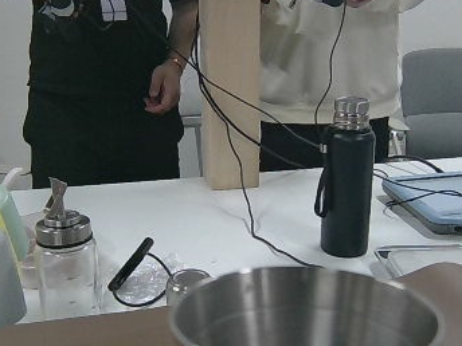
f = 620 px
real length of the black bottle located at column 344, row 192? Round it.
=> 23 cm.
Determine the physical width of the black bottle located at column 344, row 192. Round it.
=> 7 cm.
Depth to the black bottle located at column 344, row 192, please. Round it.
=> 87 cm.
